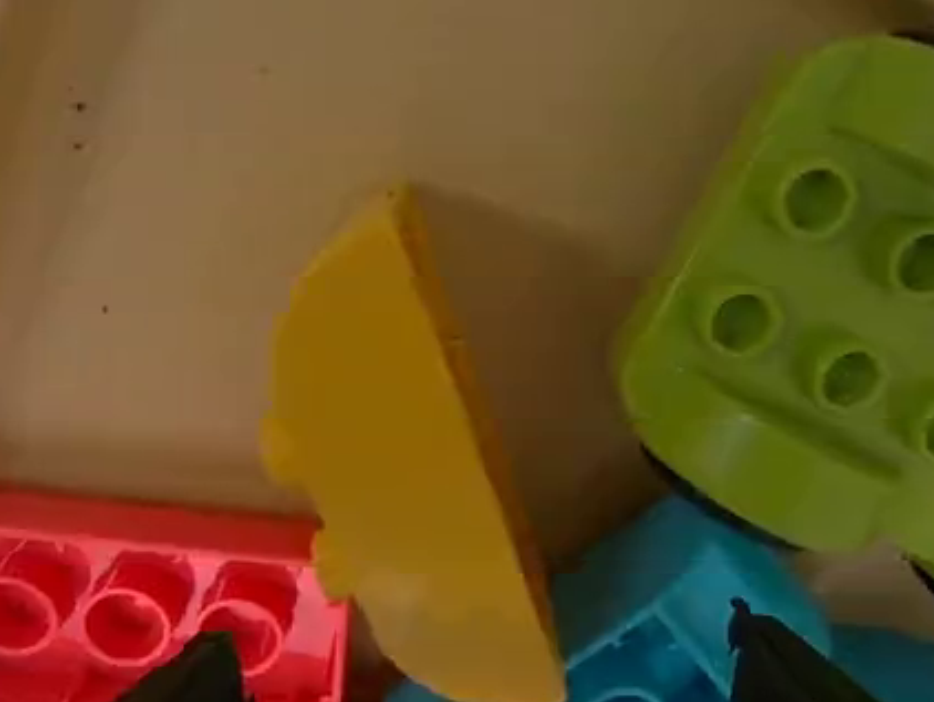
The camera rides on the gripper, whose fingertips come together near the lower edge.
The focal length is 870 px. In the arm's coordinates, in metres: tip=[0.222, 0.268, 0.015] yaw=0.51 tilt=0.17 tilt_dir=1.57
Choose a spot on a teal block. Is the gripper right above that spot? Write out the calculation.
Teal block: at (645, 700)
Going straight down, the gripper lands at: (483, 619)
Error right in the image ≈ 0.023 m
Error up in the image ≈ -0.022 m
Image right, in the arm's axes = (cos(yaw), sin(yaw)) = (cos(0.51), sin(0.51)) = (0.873, 0.488)
Image up, in the arm's axes = (-sin(yaw), cos(yaw)) = (-0.488, 0.873)
Move = error right × image right + error up × image up = 0.023 × (0.873, 0.488) + (-0.022) × (-0.488, 0.873) = (0.031, -0.008) m
Target = tip + move = (0.222, 0.268) + (0.031, -0.008) = (0.253, 0.260) m
Distance to move = √(0.031² + (-0.008)²) = 0.032 m
Lined up (within 0.02 m)? 0.032 ≥ 0.02, so no
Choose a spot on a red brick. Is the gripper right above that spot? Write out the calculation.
Red brick: at (125, 592)
Going straight down, the gripper lands at: (483, 619)
Error right in the image ≈ -0.050 m
Error up in the image ≈ -0.007 m, ignoring height (the point only appears above the landing spot because of the viewpoint)
Image right, in the arm's axes = (cos(yaw), sin(yaw)) = (cos(0.51), sin(0.51)) = (0.873, 0.488)
Image up, in the arm's axes = (-sin(yaw), cos(yaw)) = (-0.488, 0.873)
Move = error right × image right + error up × image up = -0.050 × (0.873, 0.488) + (-0.007) × (-0.488, 0.873) = (-0.040, -0.031) m
Target = tip + move = (0.222, 0.268) + (-0.040, -0.031) = (0.182, 0.237) m
Distance to move = √((-0.040)² + (-0.031)²) = 0.051 m
Lined up (within 0.02 m)? 0.051 ≥ 0.02, so no
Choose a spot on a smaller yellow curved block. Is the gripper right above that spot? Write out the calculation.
Smaller yellow curved block: at (412, 481)
Going straight down, the gripper lands at: (483, 619)
Error right in the image ≈ -0.008 m
Error up in the image ≈ 0.018 m
Image right, in the arm's axes = (cos(yaw), sin(yaw)) = (cos(0.51), sin(0.51)) = (0.873, 0.488)
Image up, in the arm's axes = (-sin(yaw), cos(yaw)) = (-0.488, 0.873)
Move = error right × image right + error up × image up = -0.008 × (0.873, 0.488) + 0.018 × (-0.488, 0.873) = (-0.016, 0.012) m
Target = tip + move = (0.222, 0.268) + (-0.016, 0.012) = (0.206, 0.280) m
Distance to move = √((-0.016)² + 0.012²) = 0.02000 m
Lined up (within 0.02 m)? 0.02000 ≥ 0.02, so no
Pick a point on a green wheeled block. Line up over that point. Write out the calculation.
Green wheeled block: at (910, 302)
Going straight down, the gripper lands at: (483, 619)
Error right in the image ≈ 0.051 m
Error up in the image ≈ 0.037 m
Image right, in the arm's axes = (cos(yaw), sin(yaw)) = (cos(0.51), sin(0.51)) = (0.873, 0.488)
Image up, in the arm's axes = (-sin(yaw), cos(yaw)) = (-0.488, 0.873)
Move = error right × image right + error up × image up = 0.051 × (0.873, 0.488) + 0.037 × (-0.488, 0.873) = (0.026, 0.057) m
Target = tip + move = (0.222, 0.268) + (0.026, 0.057) = (0.248, 0.325) m
Distance to move = √(0.026² + 0.057²) = 0.063 m
Already lined up (within 0.02 m)? 0.063 ≥ 0.02, so no
